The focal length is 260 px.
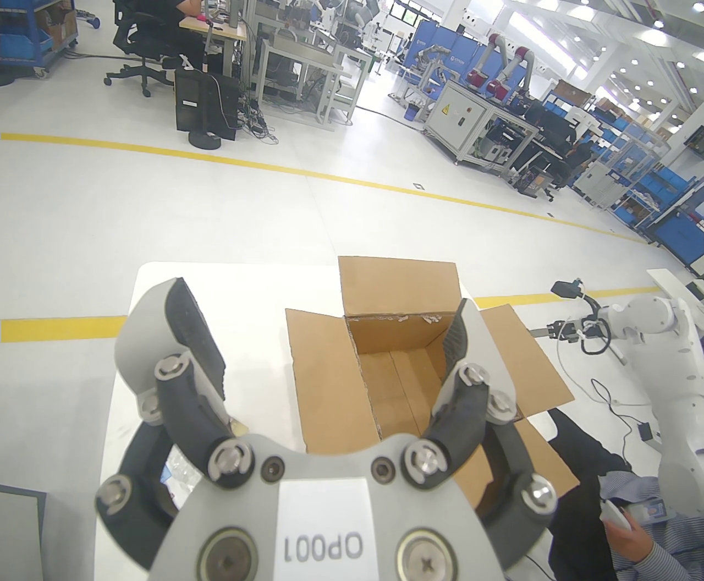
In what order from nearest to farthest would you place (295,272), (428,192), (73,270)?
(295,272)
(73,270)
(428,192)

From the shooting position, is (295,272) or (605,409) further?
(605,409)

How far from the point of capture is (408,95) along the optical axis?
5.458 meters

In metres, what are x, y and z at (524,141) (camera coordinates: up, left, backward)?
(2.375, -3.118, -4.117)

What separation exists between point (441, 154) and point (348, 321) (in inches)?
182.46

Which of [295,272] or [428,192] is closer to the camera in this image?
[295,272]

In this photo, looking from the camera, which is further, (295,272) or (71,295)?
(71,295)

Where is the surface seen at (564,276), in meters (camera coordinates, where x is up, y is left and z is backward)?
(0.112, -2.642, -2.902)

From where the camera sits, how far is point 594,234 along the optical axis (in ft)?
14.992

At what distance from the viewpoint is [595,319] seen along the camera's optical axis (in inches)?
21.97

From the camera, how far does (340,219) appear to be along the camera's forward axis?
207.8 cm

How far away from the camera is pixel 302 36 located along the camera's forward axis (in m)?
2.872

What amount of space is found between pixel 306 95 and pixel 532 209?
3.845m

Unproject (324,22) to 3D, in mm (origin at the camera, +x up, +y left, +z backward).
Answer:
(3577, 141, -3353)

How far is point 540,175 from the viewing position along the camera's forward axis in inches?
168.70

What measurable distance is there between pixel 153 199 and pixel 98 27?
13.046 feet

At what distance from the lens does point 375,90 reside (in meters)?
5.439

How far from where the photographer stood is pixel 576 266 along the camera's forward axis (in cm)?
322.6

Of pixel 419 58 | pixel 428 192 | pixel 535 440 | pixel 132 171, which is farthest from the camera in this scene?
pixel 419 58

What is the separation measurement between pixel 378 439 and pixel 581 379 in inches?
92.60

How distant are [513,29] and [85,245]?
930.5 centimetres

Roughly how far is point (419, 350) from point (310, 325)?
1.234 ft

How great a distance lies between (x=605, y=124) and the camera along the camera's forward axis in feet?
18.288
